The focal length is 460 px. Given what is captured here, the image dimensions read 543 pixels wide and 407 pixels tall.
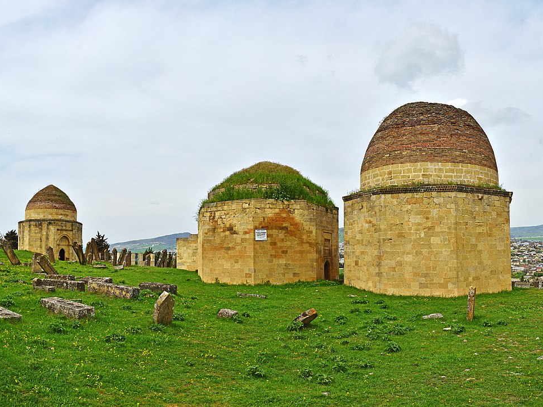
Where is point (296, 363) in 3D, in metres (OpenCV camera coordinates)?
(0.52, 3.27, 9.44)

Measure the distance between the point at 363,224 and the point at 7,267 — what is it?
15730 mm

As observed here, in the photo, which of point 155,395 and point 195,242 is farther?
point 195,242

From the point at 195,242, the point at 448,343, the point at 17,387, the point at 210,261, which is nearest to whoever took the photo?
the point at 17,387

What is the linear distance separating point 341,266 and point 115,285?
107 ft

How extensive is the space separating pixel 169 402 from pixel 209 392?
740 millimetres

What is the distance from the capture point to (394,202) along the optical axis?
710 inches

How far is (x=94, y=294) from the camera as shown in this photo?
14565 millimetres

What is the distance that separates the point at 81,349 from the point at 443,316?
32.3 feet

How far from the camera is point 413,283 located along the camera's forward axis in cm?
1740

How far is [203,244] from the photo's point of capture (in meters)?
23.5

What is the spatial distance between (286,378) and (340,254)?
69.6 metres

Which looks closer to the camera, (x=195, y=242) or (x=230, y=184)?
(x=230, y=184)

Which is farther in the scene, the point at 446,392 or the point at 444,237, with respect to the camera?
the point at 444,237

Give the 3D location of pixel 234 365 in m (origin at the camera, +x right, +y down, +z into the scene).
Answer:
(-0.73, 3.23, 9.17)

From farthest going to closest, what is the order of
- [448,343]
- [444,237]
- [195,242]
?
[195,242] → [444,237] → [448,343]

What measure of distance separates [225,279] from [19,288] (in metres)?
9.94

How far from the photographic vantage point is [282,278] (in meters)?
22.1

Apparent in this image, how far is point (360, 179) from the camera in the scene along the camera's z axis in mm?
20446

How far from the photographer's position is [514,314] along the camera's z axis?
1371 cm

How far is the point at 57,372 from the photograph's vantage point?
24.3 ft

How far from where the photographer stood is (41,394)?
6740 millimetres

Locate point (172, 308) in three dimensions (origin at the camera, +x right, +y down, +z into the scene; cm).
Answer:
(-240, 256, 1122)
